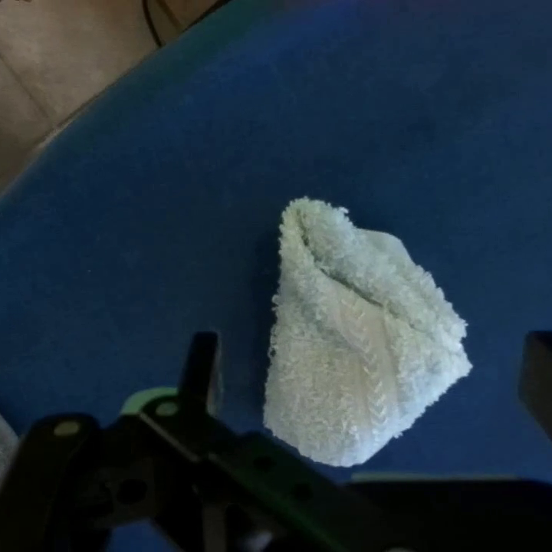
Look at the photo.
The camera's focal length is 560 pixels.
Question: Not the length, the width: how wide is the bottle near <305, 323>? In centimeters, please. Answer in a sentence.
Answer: I don't see a bottle.

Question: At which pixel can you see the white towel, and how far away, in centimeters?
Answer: <356, 367>, 21.7 centimetres

